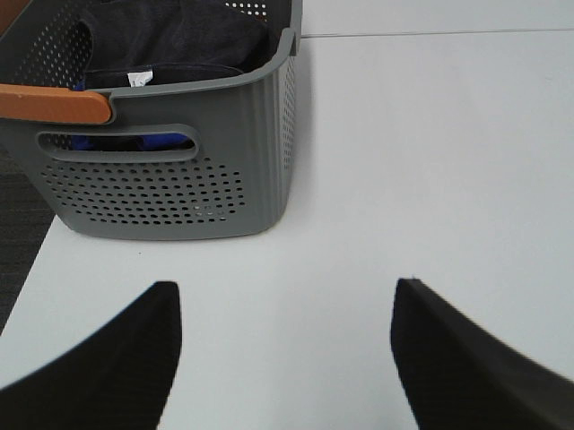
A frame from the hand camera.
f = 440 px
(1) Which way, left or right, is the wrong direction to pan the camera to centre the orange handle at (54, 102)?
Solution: right
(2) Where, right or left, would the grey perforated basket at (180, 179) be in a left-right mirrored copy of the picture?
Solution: right
